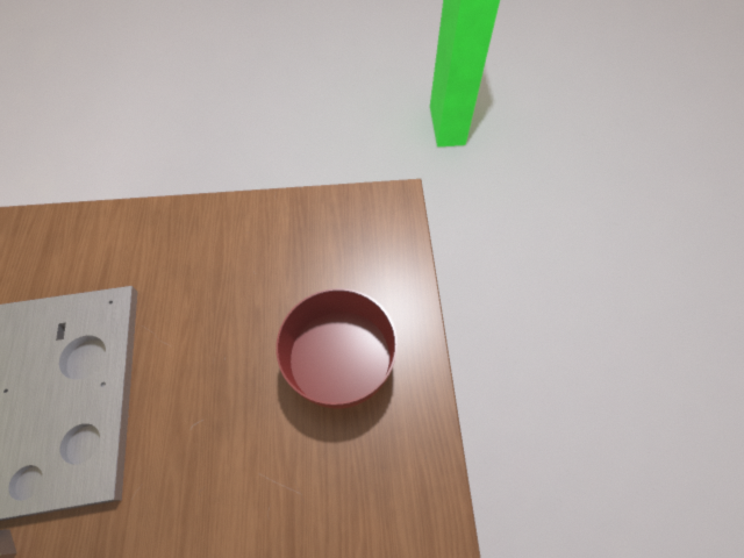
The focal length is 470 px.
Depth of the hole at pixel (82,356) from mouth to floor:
0.5 inches
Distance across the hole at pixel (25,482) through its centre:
1.2 inches
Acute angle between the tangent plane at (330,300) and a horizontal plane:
84°
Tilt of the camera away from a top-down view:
27°
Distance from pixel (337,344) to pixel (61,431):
10.7 inches
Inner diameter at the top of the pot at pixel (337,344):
4.4 inches
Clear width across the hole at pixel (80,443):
1.4 inches
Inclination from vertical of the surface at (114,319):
90°
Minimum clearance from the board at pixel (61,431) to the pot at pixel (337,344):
6.3 inches
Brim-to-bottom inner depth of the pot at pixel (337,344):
1.7 inches
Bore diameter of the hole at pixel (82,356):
1.8 inches
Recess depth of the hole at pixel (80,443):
0.4 inches
